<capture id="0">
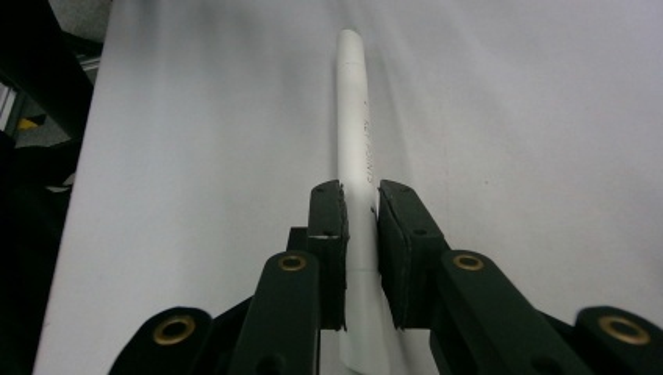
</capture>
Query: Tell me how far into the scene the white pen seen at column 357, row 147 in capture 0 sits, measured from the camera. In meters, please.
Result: Approx. 0.116 metres.
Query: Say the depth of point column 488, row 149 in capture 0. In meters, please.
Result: Approx. 0.145 metres.
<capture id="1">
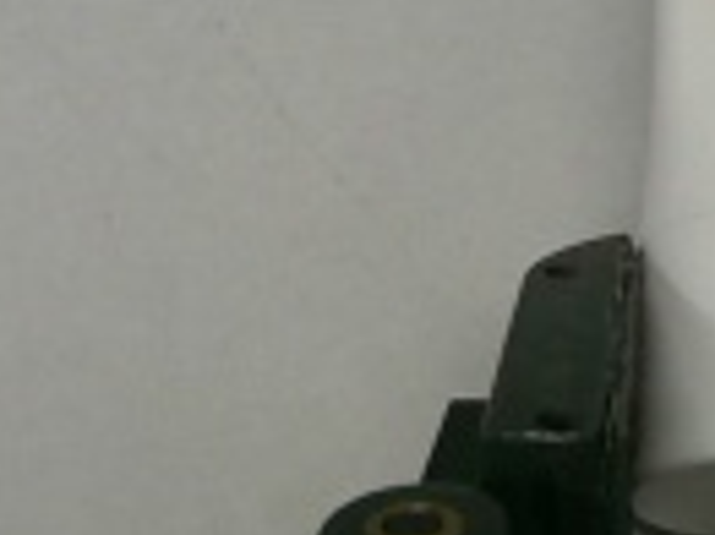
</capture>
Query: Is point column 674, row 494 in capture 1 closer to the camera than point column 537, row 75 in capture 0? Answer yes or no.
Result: Yes.
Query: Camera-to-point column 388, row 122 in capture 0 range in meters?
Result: Approx. 0.158 metres.
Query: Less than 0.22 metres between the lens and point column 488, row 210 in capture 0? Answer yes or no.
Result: Yes.
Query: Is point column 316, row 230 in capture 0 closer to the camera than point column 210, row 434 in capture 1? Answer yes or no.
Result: Yes.
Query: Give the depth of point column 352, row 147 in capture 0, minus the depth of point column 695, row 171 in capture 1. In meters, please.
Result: 0.031 metres.
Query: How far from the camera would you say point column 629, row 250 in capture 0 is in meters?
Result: Approx. 0.120 metres.
